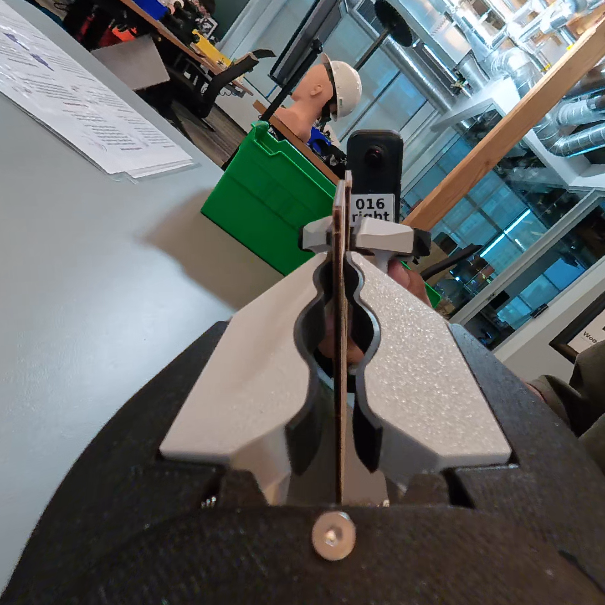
<question>Along the viewing direction, how far away is point 350,437 (centimeters)?</question>
<answer>26.4</answer>
<question>Along the viewing direction, how far away is point 288,171 (centimeters)?</question>
<answer>35.8</answer>
<question>Along the viewing direction, how far away is point 430,20 (centimeters)?</question>
<answer>414.0</answer>
<question>Along the viewing direction, how far away is point 260,383 (centimeters)?</question>
<answer>8.0</answer>
